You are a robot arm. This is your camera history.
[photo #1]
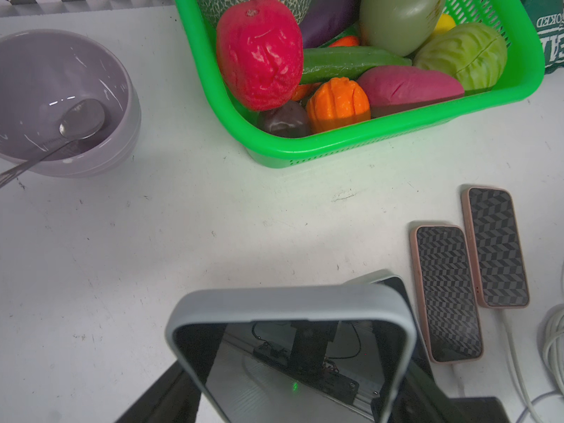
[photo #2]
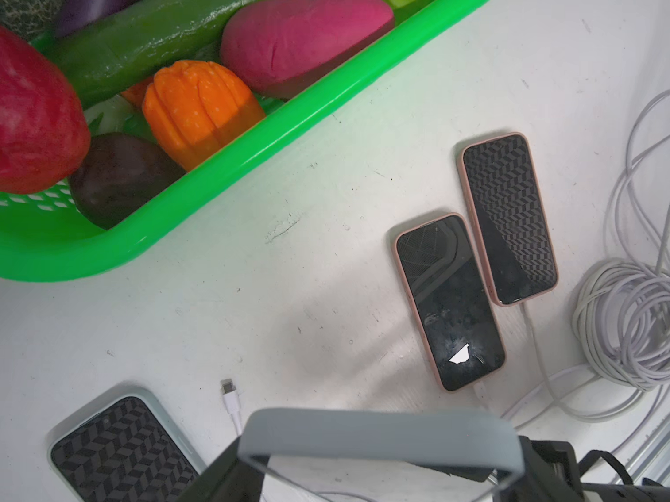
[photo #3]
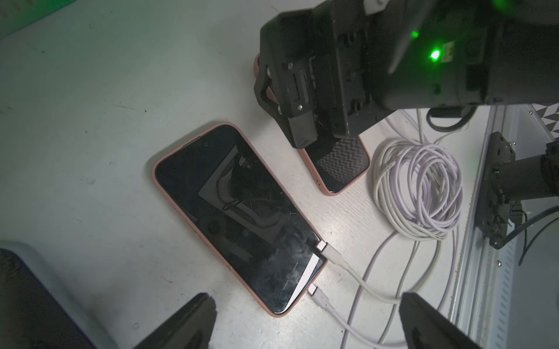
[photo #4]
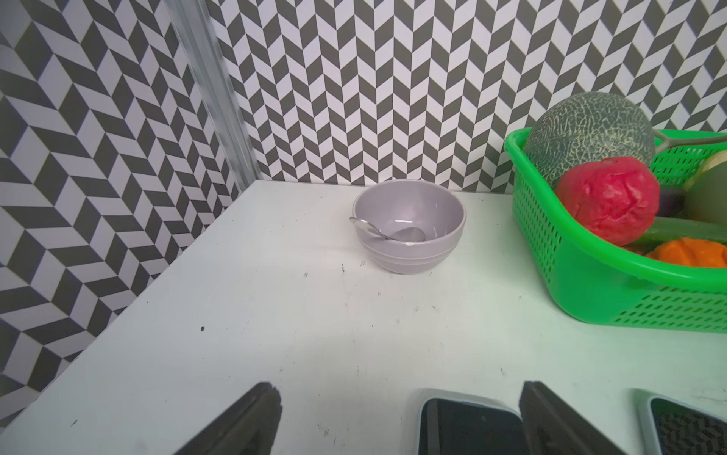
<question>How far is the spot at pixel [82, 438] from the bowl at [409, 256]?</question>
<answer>Roughly 27.6 cm.</answer>
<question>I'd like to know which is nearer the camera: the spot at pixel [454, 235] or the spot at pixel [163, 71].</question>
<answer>The spot at pixel [454, 235] sits closer.</answer>
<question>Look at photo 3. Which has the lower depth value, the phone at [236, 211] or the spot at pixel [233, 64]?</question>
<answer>Looks like the phone at [236, 211].</answer>
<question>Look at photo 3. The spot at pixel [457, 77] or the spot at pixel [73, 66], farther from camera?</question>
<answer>The spot at pixel [73, 66] is farther.</answer>
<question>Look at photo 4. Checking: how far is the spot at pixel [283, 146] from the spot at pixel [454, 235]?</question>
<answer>Approximately 34.5 cm.</answer>
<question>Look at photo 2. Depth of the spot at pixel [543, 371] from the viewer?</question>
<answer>Depth: 28.4 cm.</answer>
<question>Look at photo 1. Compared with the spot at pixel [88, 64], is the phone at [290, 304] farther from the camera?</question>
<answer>no</answer>
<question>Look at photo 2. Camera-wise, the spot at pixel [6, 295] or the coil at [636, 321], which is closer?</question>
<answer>The spot at pixel [6, 295] is nearer.</answer>
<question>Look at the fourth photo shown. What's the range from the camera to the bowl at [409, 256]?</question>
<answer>Close to 25.0 cm.</answer>
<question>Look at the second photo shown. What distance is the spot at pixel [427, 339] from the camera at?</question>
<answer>Around 26.7 cm.</answer>
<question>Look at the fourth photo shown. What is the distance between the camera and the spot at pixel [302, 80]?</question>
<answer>Maybe 38.3 cm.</answer>
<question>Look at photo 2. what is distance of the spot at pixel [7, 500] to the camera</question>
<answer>22.9 cm, roughly.</answer>
